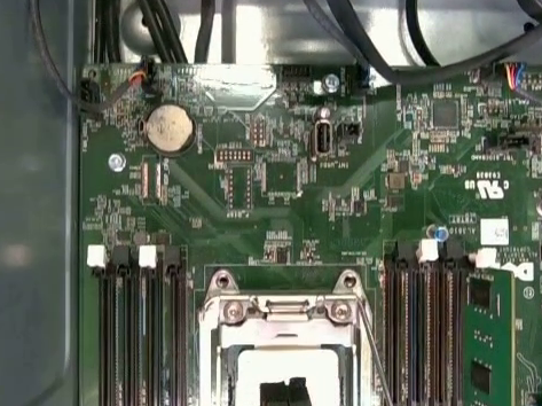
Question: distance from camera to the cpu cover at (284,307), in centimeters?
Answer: 19 centimeters.

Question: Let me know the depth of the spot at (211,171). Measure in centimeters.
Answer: 20 centimeters.

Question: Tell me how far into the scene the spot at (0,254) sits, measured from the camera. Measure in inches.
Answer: 5 inches.

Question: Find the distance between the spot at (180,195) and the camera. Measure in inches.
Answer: 8 inches.

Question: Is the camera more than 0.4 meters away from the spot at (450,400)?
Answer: No.

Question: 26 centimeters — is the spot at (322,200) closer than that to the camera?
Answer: Yes.

